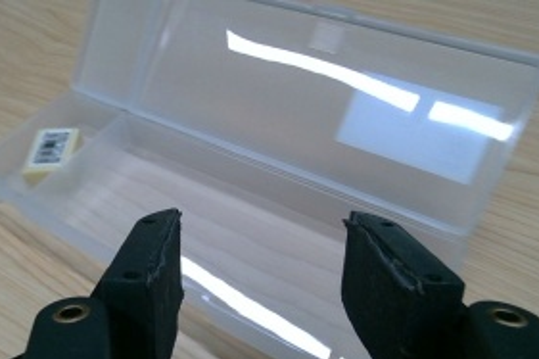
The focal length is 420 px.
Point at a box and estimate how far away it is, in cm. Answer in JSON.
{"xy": [273, 114], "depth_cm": 19.3}
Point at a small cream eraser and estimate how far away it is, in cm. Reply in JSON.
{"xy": [56, 141], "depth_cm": 22.9}
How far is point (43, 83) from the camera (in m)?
0.270
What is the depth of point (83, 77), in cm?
22.9
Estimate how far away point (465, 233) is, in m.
0.163
